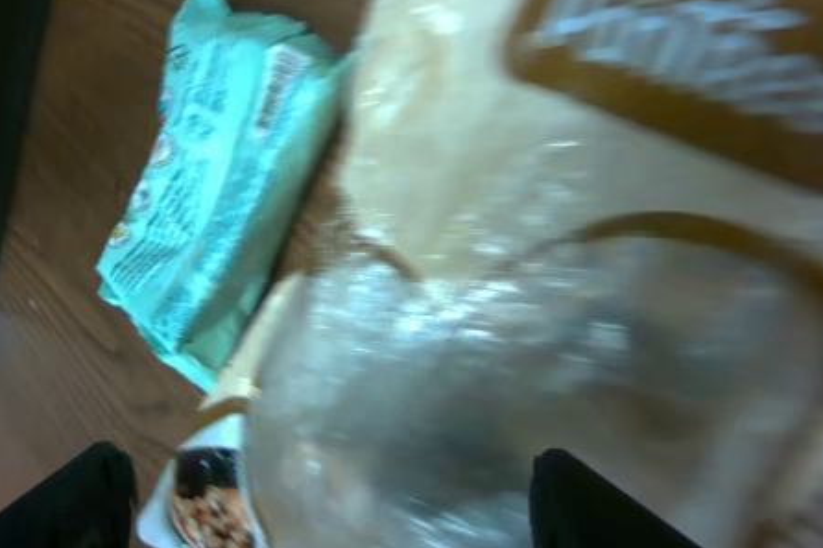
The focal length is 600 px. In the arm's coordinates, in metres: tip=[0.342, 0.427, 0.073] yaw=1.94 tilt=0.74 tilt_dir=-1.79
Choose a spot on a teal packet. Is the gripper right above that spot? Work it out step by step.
Teal packet: pixel (253, 72)
Where the gripper would land: (454, 419)
Gap right in the picture ≈ -0.084 m
Gap up in the picture ≈ 0.089 m
Picture right, in the arm's axes = (cos(yaw), sin(yaw)) = (cos(1.94), sin(1.94)) = (-0.361, 0.933)
Picture up, in the arm's axes = (-sin(yaw), cos(yaw)) = (-0.933, -0.361)
Move = gap right × picture right + gap up × picture up = -0.084 × (-0.361, 0.933) + 0.089 × (-0.933, -0.361) = (-0.053, -0.111) m
Target = tip + move = (0.342, 0.427) + (-0.053, -0.111) = (0.289, 0.316) m
Length of the move = √((-0.053)² + (-0.111)²) = 0.123 m
Lined up (within 0.02 m)? 0.123 ≥ 0.02, so no
